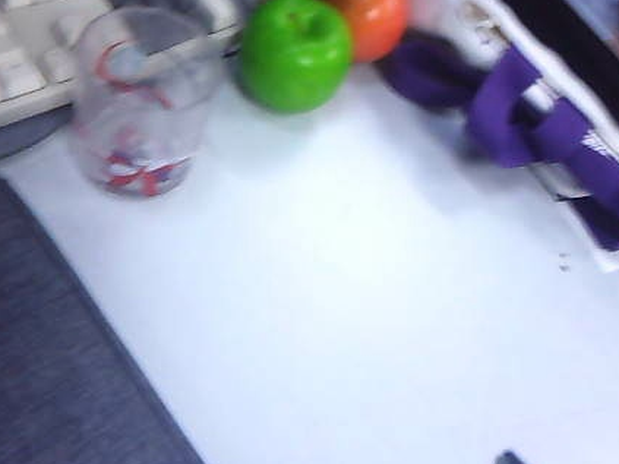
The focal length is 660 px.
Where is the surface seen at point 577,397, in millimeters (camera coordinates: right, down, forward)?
(174, 107, 443)

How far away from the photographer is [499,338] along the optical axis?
1.463 feet

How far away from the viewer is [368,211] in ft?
1.52

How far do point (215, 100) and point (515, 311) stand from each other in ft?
0.84

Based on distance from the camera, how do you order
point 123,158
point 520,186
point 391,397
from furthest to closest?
point 520,186 → point 391,397 → point 123,158

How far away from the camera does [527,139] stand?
493mm

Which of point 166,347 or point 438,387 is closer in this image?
point 166,347

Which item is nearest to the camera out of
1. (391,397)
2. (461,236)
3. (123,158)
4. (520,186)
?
(123,158)

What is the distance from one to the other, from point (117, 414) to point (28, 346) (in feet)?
0.18

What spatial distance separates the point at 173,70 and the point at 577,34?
0.34m

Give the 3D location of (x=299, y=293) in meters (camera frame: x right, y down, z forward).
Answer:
(-0.006, 0.038, 0.413)

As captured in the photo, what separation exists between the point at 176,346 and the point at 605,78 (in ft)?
1.30

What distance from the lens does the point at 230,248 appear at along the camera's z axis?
1.355 ft

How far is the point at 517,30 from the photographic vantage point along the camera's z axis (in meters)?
0.49

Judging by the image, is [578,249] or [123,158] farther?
[578,249]

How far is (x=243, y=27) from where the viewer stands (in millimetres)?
463

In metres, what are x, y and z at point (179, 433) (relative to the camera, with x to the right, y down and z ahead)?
(-0.064, 0.098, 0.331)

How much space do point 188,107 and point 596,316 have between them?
327 millimetres

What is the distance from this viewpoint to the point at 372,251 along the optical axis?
1.469ft

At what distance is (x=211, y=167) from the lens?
439 millimetres

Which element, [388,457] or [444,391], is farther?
[444,391]

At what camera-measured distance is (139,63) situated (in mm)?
398

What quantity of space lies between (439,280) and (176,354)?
0.19 meters
